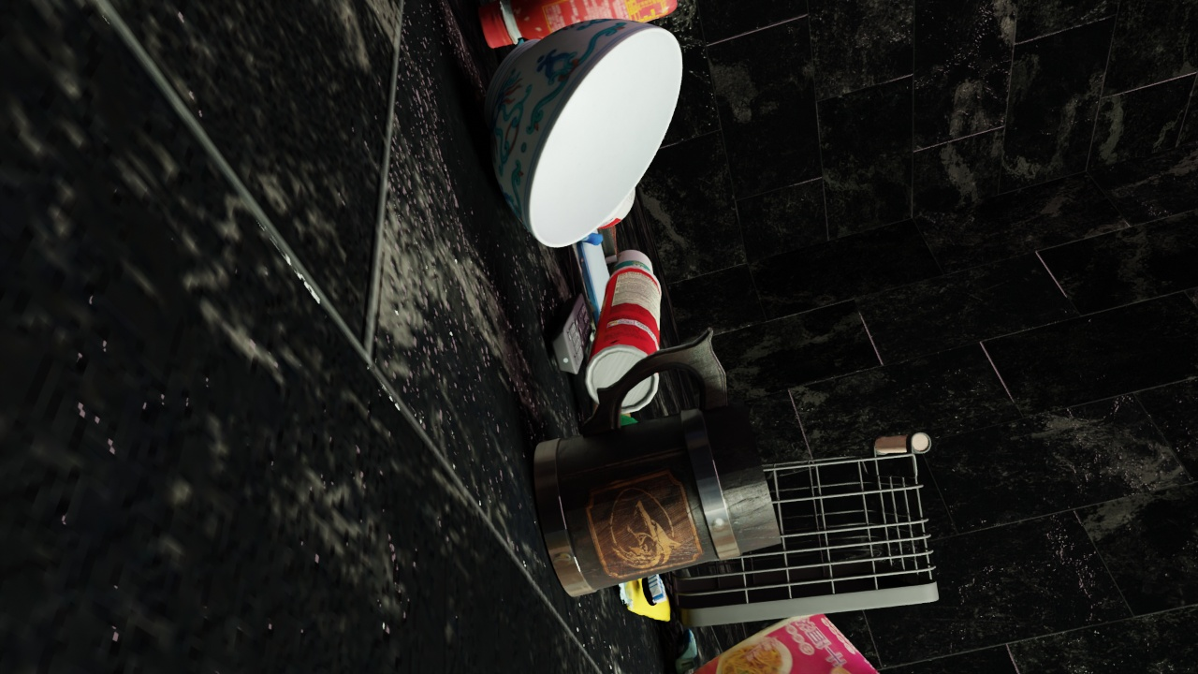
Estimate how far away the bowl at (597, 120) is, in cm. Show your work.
Edge pixels: (582, 21), (581, 239)
True span across the view ≈ 13.4 cm
Span in pixels = √((582 − 581)² + (239 − 21)²) = 218 px
Focal length ≈ 860 px
Distance from the camera = focal length × true span ÷ span in pixels = 860 × 13.4 ÷ 218 = 52.9 cm
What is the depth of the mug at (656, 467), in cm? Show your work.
Edge pixels: (536, 504), (755, 439)
True span across the view ≈ 11.6 cm
Span in pixels = √((755 − 536)² + (504 − 439)²) = 228 px
Distance from the camera = focal length × true span ÷ span in pixels = 860 × 11.6 ÷ 228 = 43.8 cm
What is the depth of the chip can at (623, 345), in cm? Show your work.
Edge pixels: (628, 260), (622, 412)
True span across the view ≈ 12.1 cm
Span in pixels = √((628 − 622)² + (412 − 260)²) = 152 px
Distance from the camera = focal length × true span ÷ span in pixels = 860 × 12.1 ÷ 152 = 68.5 cm
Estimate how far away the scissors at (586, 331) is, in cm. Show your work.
Edge pixels: (582, 253), (582, 420)
True span across the view ≈ 13.7 cm
Span in pixels = 420 − 253 = 167 px
Distance from the camera = focal length × true span ÷ span in pixels = 860 × 13.7 ÷ 167 = 70.6 cm
